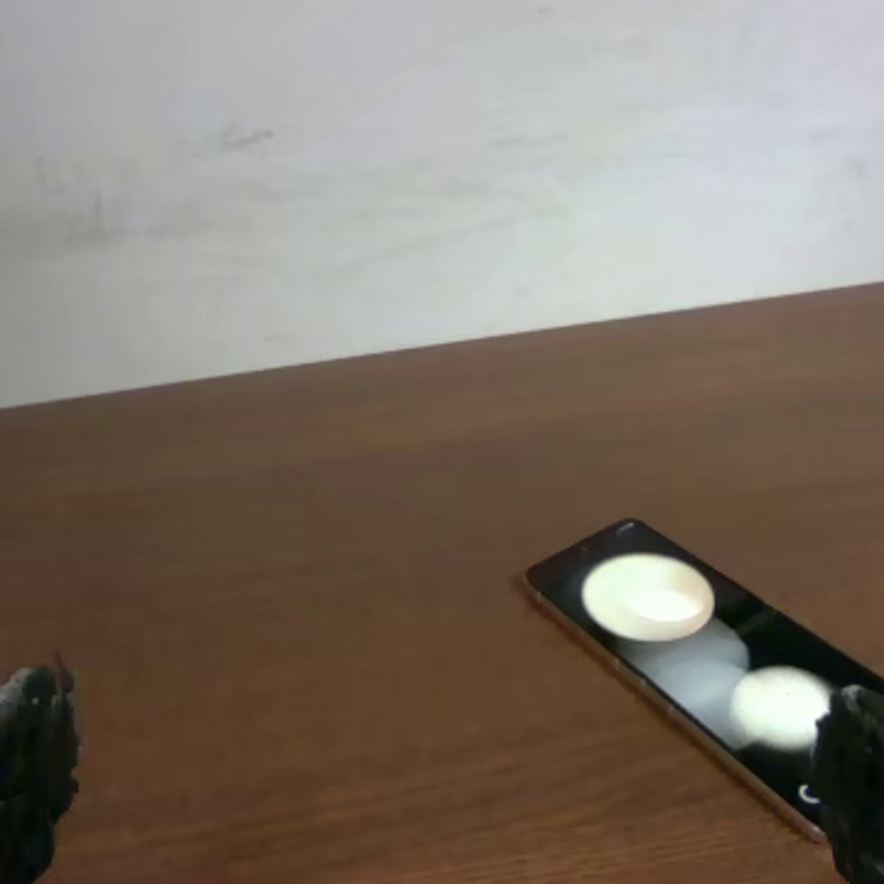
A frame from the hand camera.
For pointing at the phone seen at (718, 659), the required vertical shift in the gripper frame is down.
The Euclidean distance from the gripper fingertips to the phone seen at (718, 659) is 25 cm.
